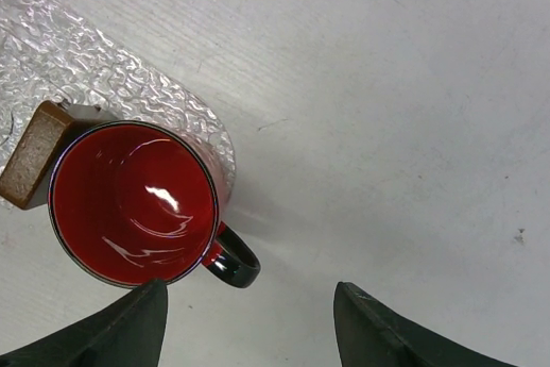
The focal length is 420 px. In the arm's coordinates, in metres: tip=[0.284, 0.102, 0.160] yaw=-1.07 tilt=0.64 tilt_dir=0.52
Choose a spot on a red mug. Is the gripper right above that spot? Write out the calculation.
Red mug: pixel (137, 202)
Spot straight below the gripper: (254, 213)
Error right in the picture ≈ -0.081 m
Error up in the picture ≈ 0.009 m
Picture right, in the arm's axes = (cos(yaw), sin(yaw)) = (cos(-1.07), sin(-1.07)) = (0.480, -0.877)
Picture up, in the arm's axes = (-sin(yaw), cos(yaw)) = (0.877, 0.480)
Move = error right × picture right + error up × picture up = -0.081 × (0.480, -0.877) + 0.009 × (0.877, 0.480) = (-0.031, 0.075) m
Goal = tip + move = (0.284, 0.102) + (-0.031, 0.075) = (0.253, 0.177) m
Length of the move = √((-0.031)² + 0.075²) = 0.081 m
Lined up (within 0.02 m)? 0.081 ≥ 0.02, so no
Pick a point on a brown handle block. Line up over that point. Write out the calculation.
Brown handle block: pixel (32, 153)
Spot straight below the gripper: (254, 213)
Error right in the picture ≈ -0.113 m
Error up in the picture ≈ 0.045 m
Picture right, in the arm's axes = (cos(yaw), sin(yaw)) = (cos(-1.07), sin(-1.07)) = (0.480, -0.877)
Picture up, in the arm's axes = (-sin(yaw), cos(yaw)) = (0.877, 0.480)
Move = error right × picture right + error up × picture up = -0.113 × (0.480, -0.877) + 0.045 × (0.877, 0.480) = (-0.015, 0.121) m
Goal = tip + move = (0.284, 0.102) + (-0.015, 0.121) = (0.269, 0.223) m
Length of the move = √((-0.015)² + 0.121²) = 0.122 m
Lined up to begin with (within 0.02 m)? 0.122 ≥ 0.02, so no
